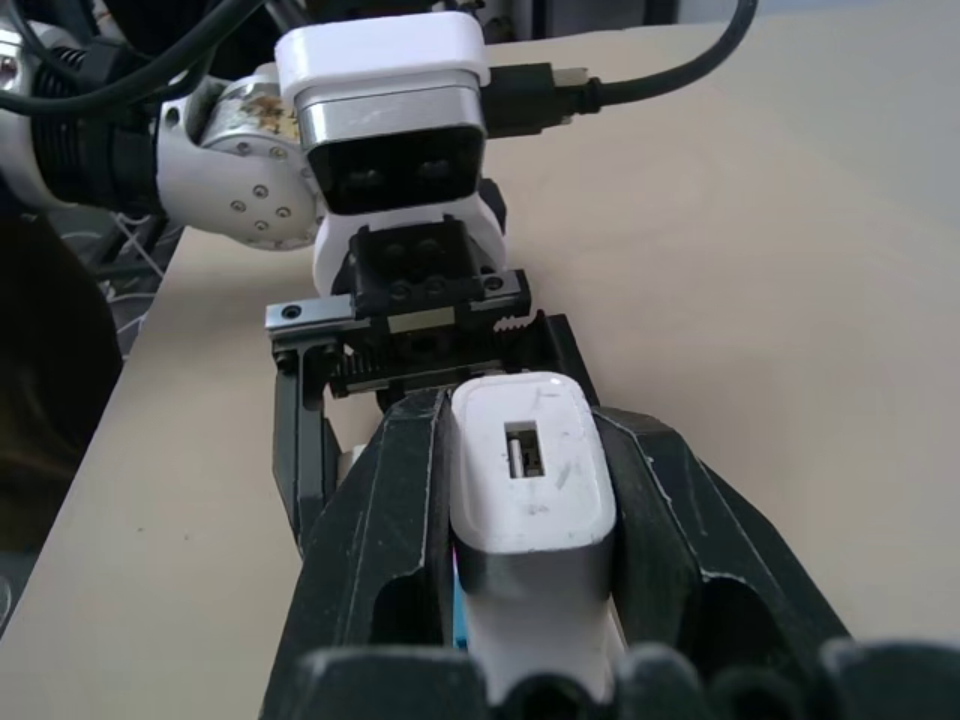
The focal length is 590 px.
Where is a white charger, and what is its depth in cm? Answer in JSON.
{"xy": [531, 491], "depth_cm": 7.8}
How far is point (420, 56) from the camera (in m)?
0.126
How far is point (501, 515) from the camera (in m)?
0.076
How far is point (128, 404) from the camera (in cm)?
23.5
